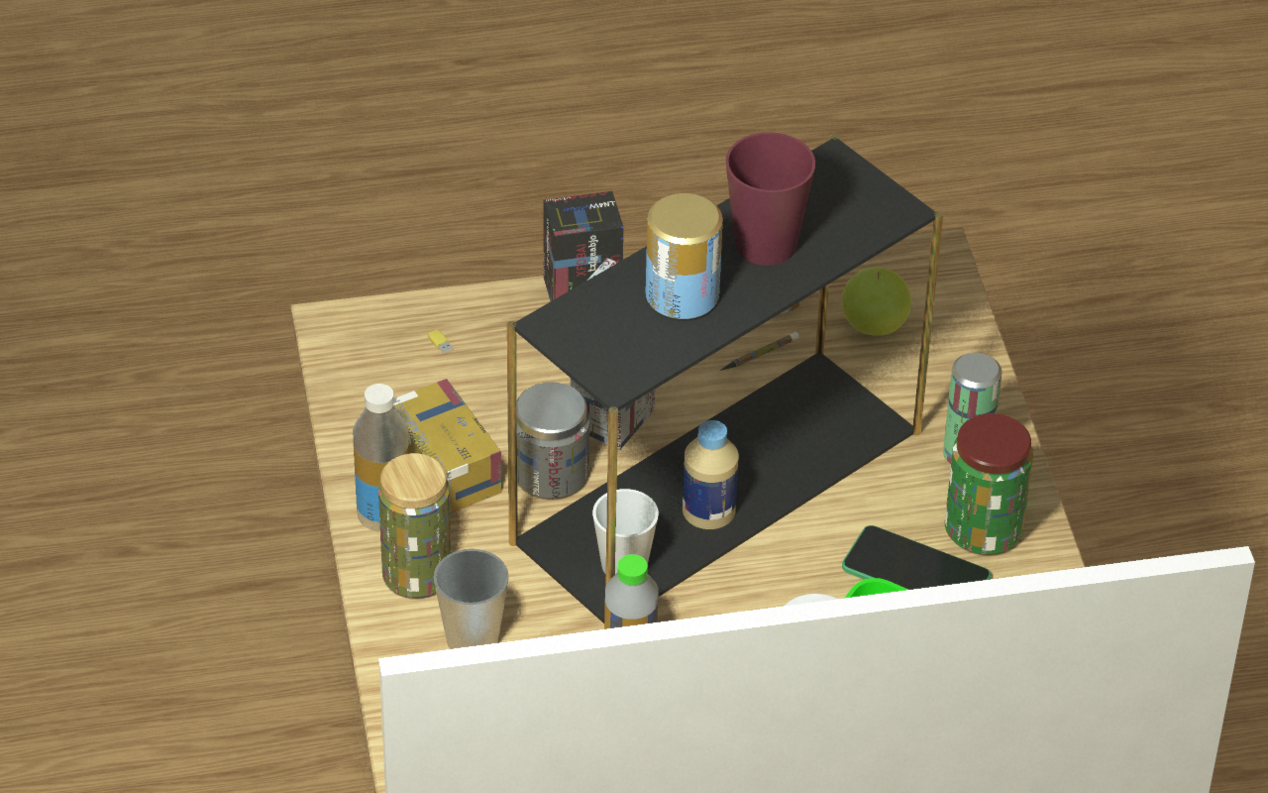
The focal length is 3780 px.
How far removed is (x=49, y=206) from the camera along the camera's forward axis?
5676 mm

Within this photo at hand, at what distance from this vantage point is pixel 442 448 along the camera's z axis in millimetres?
3994

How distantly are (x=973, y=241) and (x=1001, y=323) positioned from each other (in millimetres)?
178

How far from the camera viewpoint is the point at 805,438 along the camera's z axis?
4097mm

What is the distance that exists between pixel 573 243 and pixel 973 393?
0.49 m

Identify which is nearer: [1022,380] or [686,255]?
[686,255]

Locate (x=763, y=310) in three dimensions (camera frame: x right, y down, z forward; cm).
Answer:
(12.9, -8.6, 378.0)

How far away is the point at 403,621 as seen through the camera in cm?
391.0

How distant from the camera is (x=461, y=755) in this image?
3409 mm

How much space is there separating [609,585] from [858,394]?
0.47 meters

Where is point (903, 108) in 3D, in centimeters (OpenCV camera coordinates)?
(41.9, -44.7, 586.7)

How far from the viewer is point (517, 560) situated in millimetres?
3972

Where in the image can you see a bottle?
[710, 478]

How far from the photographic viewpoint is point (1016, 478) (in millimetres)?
3908

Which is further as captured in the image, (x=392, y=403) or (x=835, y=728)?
(x=392, y=403)

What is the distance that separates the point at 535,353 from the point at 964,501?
542 mm

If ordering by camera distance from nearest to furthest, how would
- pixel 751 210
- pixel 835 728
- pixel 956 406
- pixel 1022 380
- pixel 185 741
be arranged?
pixel 835 728 < pixel 751 210 < pixel 956 406 < pixel 185 741 < pixel 1022 380

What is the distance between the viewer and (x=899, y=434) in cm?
410.3
